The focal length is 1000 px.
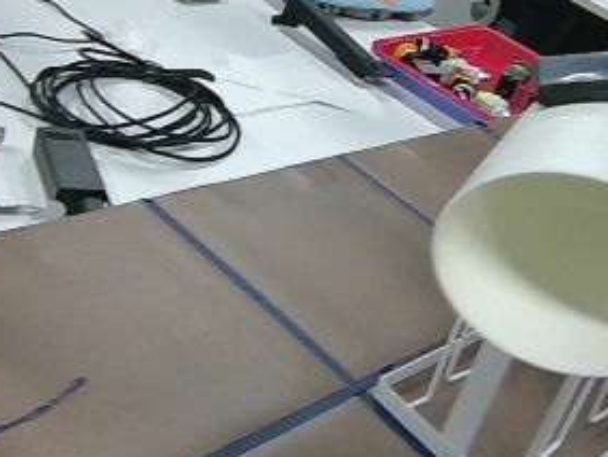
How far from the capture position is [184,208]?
814 millimetres

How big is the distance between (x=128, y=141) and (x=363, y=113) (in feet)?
1.180

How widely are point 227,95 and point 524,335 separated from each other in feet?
2.516

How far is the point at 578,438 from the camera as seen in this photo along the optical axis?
722mm

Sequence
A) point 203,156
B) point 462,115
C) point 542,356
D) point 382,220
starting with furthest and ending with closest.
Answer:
point 462,115 → point 203,156 → point 382,220 → point 542,356

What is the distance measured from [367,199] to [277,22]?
0.584 metres

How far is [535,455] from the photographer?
67.6 centimetres

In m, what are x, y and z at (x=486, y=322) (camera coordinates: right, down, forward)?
(0.086, 0.044, 0.476)

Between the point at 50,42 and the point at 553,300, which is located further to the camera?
the point at 50,42

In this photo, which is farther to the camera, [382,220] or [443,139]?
[443,139]

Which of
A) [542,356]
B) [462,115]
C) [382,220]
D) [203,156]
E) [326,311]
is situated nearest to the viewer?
[542,356]

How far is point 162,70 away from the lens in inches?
45.53

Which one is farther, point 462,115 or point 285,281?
point 462,115

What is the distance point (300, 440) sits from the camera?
0.639 m

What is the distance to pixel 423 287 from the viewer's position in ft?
2.706

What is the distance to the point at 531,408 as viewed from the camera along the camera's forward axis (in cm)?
73.3

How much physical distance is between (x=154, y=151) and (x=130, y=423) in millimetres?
461

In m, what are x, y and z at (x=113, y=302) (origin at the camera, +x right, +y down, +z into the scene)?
(-0.130, 0.050, 0.692)

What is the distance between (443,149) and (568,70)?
2.001ft

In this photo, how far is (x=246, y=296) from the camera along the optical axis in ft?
2.445

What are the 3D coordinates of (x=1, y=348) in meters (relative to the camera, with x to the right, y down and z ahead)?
(-0.185, 0.072, 0.625)

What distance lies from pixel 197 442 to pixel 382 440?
0.124 meters

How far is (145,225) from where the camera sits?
0.778 meters
